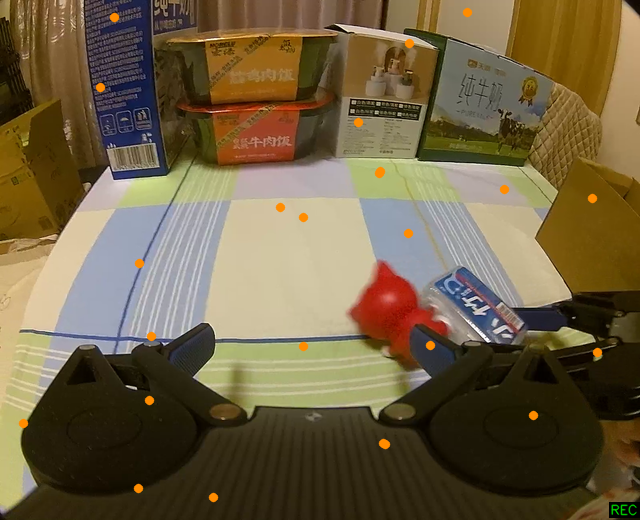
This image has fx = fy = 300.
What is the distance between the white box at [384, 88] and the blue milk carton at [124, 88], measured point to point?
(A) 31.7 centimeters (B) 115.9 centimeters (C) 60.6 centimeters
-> (A)
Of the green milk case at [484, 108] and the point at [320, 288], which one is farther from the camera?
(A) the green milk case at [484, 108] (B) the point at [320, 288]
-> (A)
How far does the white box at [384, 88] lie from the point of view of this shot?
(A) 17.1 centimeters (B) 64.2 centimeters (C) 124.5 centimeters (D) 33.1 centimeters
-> (D)
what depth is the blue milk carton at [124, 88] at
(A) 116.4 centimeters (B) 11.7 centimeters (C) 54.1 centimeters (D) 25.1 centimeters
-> (D)
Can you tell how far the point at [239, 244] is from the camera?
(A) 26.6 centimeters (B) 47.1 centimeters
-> (A)
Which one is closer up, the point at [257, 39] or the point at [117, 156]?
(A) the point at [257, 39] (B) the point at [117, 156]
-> (A)
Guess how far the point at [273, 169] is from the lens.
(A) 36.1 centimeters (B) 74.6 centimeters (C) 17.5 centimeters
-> (A)
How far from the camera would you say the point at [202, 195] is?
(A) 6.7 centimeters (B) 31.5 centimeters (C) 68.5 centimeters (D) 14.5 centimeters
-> (B)
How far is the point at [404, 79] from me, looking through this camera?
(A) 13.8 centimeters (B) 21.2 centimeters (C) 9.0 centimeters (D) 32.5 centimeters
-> (D)
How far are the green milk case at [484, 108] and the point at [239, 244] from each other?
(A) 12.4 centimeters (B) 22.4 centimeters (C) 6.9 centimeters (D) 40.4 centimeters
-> (D)
